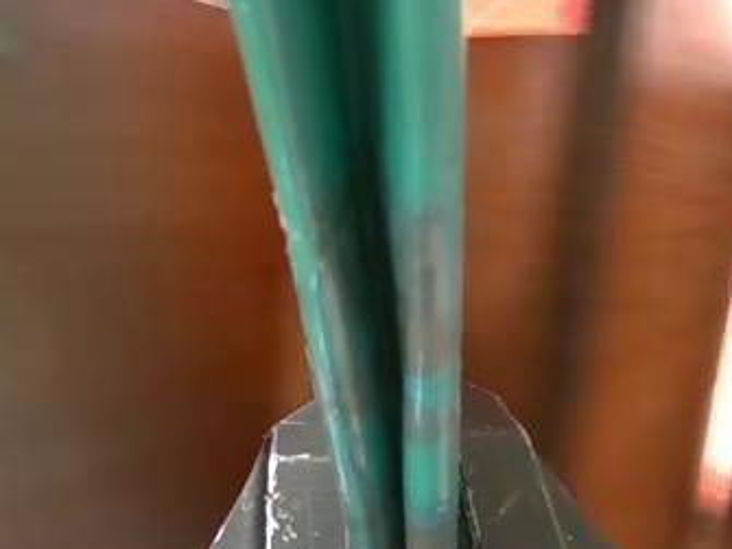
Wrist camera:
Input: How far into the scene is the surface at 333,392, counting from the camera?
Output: 60 mm
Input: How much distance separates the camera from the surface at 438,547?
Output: 63 mm
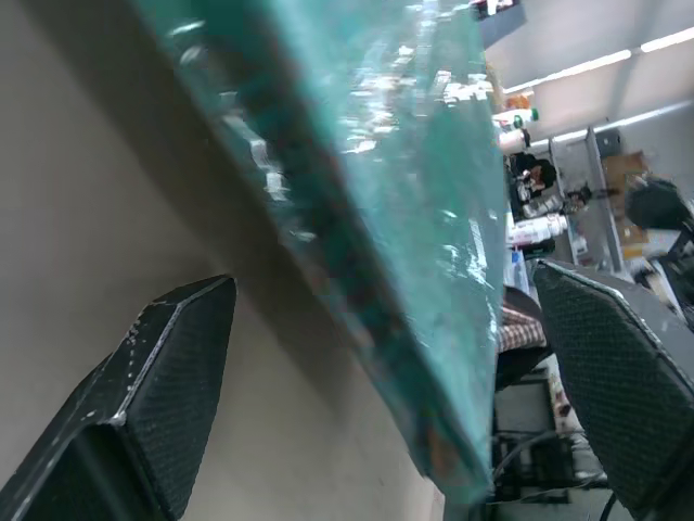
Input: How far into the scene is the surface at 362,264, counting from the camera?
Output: 90 mm
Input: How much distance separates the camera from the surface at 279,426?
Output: 122 mm
